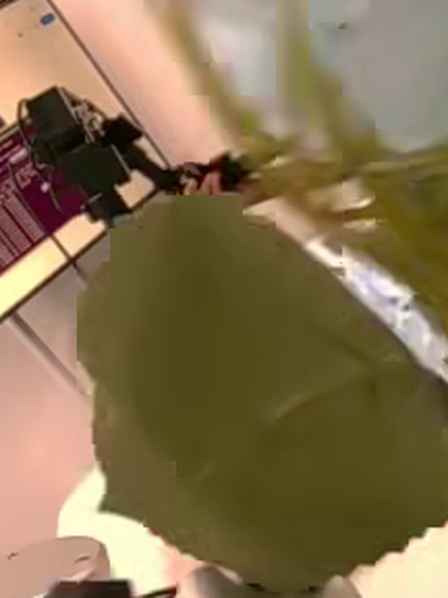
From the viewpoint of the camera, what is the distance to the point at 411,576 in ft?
1.748

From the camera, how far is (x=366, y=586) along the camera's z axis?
1.811 feet

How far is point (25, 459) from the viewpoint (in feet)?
8.108

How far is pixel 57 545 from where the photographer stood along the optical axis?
361 mm
